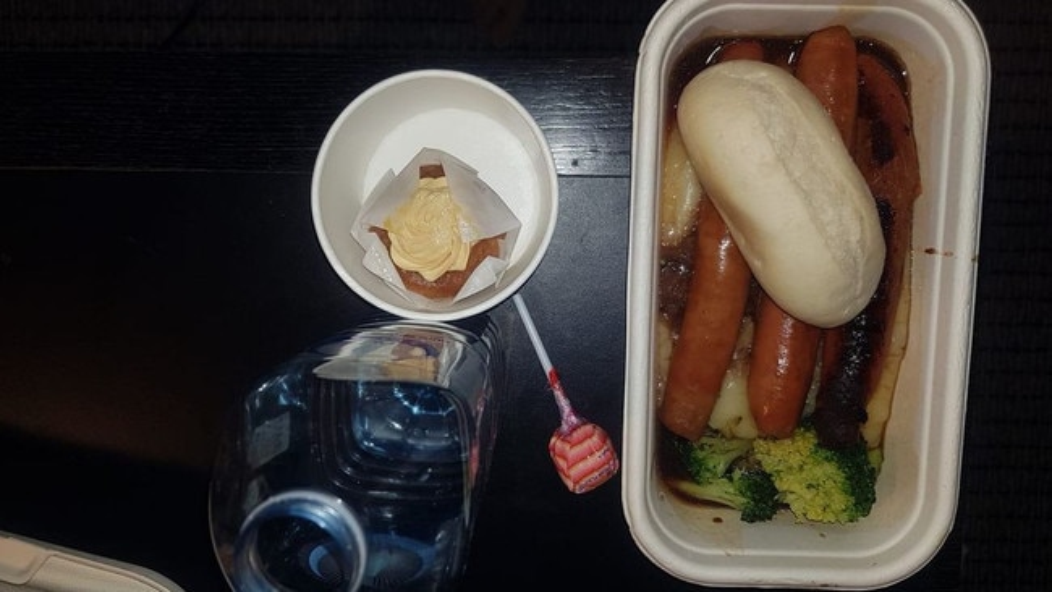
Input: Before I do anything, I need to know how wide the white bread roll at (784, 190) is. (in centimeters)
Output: About 5.2 cm
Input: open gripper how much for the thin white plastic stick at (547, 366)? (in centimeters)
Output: About 0.4 cm
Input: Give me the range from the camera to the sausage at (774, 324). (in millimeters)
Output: About 563 mm
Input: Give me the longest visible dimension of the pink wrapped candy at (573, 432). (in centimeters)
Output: About 8.5 cm
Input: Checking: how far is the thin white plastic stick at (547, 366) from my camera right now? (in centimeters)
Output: About 59.0 cm
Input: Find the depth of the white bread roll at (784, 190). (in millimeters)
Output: About 521 mm
